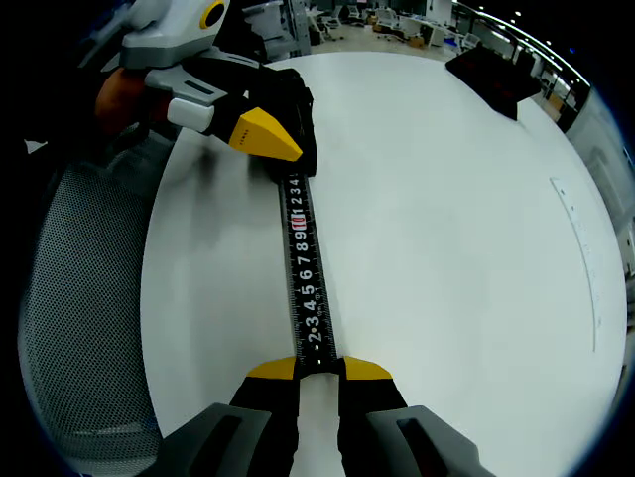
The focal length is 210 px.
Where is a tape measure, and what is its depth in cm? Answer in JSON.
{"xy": [316, 355], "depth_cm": 10.5}
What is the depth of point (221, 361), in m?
0.126
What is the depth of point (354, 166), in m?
0.175
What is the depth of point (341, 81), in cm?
24.2
